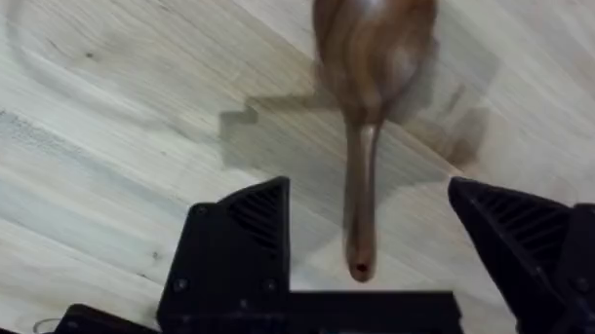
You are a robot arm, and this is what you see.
how far the point at column 376, row 43 from the point at column 360, row 208
[cm] Reply in plain English.
About 12.3 cm, straight-line.

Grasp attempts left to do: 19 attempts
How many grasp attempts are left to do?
There are 19 attempts left to do.

How far does point column 444, row 278 lie from the point of view of this shot? [cm] Reply in plain English.
The camera is 32.2 cm from point column 444, row 278.

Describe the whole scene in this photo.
A brown wooden spoon or ladle with a rounded end lies on a pale wood-grain surface, its handle pointing down between two black gripper fingers. Soft shadows fall across the surface around it.

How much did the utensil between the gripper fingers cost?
The photo doesn't show its price, so I can't tell.

Is the point at column 376, row 43 set back farther from the camera than the point at column 360, row 208? (Y/N)
N

Point column 576, row 114 vs point column 108, row 63: how much deeper into the scene is the first? [cm] Reply in plain English.
My estimate is 4.2 cm.

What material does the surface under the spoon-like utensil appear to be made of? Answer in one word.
Wood

